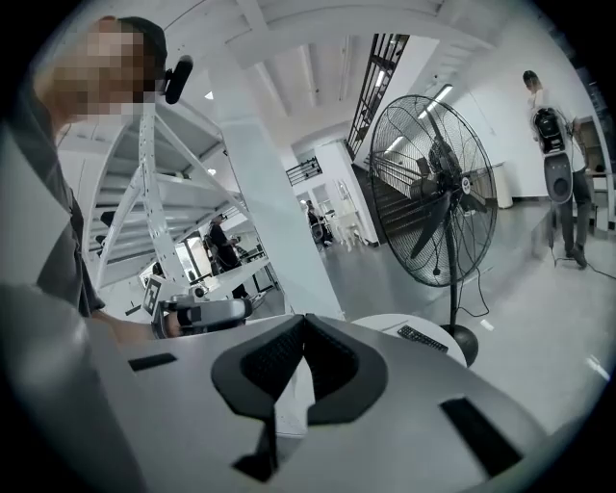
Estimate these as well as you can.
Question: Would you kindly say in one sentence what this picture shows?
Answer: It shows a wide-angle view over a dark two-jawed gripper into a spacious indoor workspace with several people and a large black standing fan.

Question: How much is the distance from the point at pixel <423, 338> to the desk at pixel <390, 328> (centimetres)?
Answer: 12.1

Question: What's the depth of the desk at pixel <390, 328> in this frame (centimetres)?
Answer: 43.6

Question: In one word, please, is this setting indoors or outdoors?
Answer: Indoors

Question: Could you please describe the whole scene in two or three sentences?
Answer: A fisheye view from a gripper looks across a bright, high-ceilinged room with white walls and a smooth grey floor. A large black pedestal fan stands to the right of a pale pillar, with a dark staircase behind it. A person in a dark cap with a blurred face is close by on the left, and other people are standing or sitting further back.

